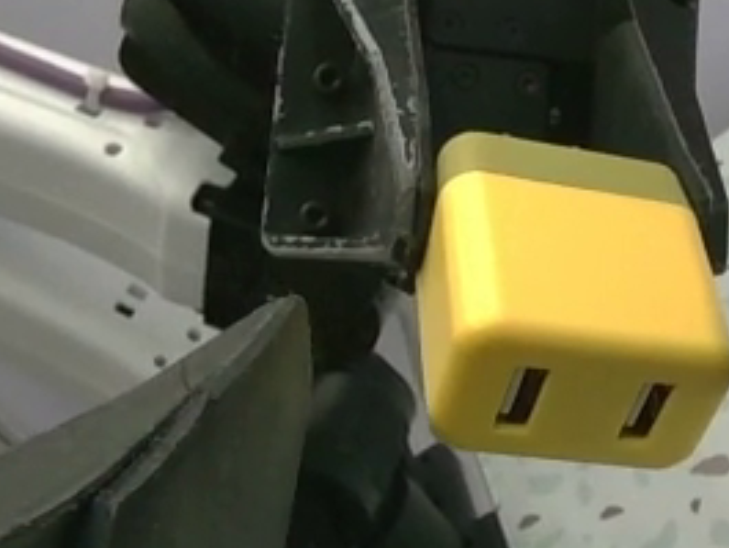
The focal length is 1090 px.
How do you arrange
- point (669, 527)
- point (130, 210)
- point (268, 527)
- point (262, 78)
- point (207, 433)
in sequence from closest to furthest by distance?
point (207, 433), point (268, 527), point (262, 78), point (130, 210), point (669, 527)

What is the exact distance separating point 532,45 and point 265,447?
14.1cm

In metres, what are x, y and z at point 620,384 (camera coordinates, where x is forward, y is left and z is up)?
(0.140, -0.033, -0.014)

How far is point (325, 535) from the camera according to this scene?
461 millimetres

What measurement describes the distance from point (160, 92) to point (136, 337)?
13.6 cm

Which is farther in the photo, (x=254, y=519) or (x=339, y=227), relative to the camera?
(x=339, y=227)

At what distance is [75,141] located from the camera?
38.3cm

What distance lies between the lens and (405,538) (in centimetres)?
49.2

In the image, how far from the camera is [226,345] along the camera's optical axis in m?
0.128

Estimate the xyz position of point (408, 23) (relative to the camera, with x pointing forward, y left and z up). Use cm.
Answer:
(19.6, -0.8, 4.6)

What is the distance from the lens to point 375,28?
0.193 metres

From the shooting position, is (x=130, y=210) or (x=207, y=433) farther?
(x=130, y=210)

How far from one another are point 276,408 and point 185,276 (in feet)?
0.846

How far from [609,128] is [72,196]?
0.756 ft

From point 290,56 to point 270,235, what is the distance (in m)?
0.038

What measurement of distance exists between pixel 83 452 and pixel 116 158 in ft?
0.965

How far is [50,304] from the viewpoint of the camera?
44.8 cm

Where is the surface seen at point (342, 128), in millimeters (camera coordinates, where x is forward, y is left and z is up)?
(223, 4, 30)

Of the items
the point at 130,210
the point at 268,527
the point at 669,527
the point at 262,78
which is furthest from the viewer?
the point at 669,527

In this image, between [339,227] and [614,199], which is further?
[339,227]

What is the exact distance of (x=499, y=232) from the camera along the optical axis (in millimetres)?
145

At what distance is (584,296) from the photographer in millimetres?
140

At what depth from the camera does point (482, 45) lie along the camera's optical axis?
241mm
